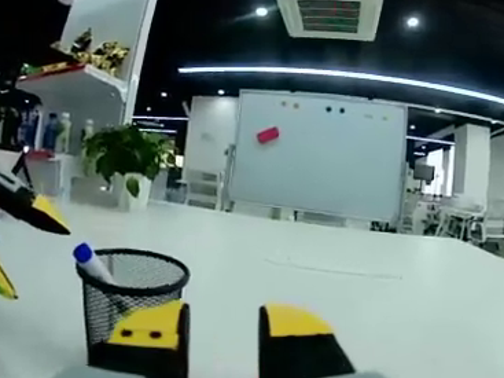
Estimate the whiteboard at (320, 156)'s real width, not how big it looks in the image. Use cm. I'd put it at 59.5 cm.
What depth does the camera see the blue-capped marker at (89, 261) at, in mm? Depth: 171 mm.
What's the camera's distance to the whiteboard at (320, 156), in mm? Approximately 1380 mm.
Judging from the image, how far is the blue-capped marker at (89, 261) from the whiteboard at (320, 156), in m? Around 1.331 m.
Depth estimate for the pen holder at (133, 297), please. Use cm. Maybe 16.2 cm.
